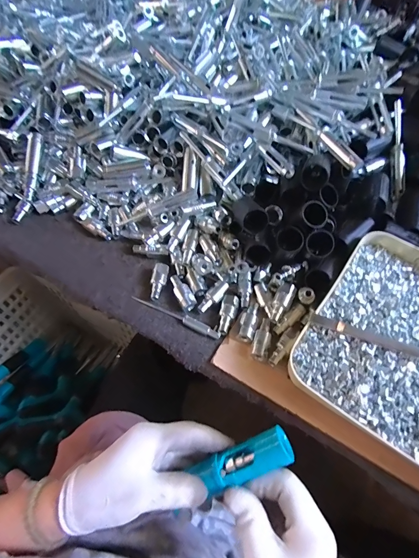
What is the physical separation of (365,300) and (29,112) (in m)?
0.625

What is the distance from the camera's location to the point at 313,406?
0.332m

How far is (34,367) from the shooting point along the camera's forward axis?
91.2cm

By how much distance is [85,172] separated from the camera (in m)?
0.490

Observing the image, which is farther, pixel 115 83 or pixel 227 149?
pixel 115 83

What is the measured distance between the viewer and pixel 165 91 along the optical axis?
47.8cm

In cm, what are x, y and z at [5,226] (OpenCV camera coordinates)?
(-32.9, -8.5, 49.1)

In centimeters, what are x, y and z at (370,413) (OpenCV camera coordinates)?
(15.4, 12.9, 29.0)

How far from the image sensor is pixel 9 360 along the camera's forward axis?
87.5 centimetres

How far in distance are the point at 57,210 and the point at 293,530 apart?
0.511 metres

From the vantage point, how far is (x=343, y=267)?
1.175ft

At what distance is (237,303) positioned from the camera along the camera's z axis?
40.2 centimetres

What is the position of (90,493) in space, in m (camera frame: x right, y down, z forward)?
(-0.099, 0.179, 0.254)

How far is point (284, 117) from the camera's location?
0.447 meters

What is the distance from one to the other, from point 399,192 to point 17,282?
845 mm

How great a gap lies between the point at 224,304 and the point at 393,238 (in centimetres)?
22.5

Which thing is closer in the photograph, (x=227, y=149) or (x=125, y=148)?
(x=227, y=149)

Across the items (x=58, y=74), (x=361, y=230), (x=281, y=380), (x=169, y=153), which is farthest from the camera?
(x=58, y=74)

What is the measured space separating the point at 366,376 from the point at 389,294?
0.374 ft

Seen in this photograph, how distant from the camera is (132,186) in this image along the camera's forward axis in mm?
473

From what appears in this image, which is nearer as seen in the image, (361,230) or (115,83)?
(361,230)

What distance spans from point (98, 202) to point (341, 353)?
41.2 cm

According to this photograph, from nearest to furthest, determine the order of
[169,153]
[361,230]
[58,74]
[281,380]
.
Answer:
[281,380] < [361,230] < [169,153] < [58,74]
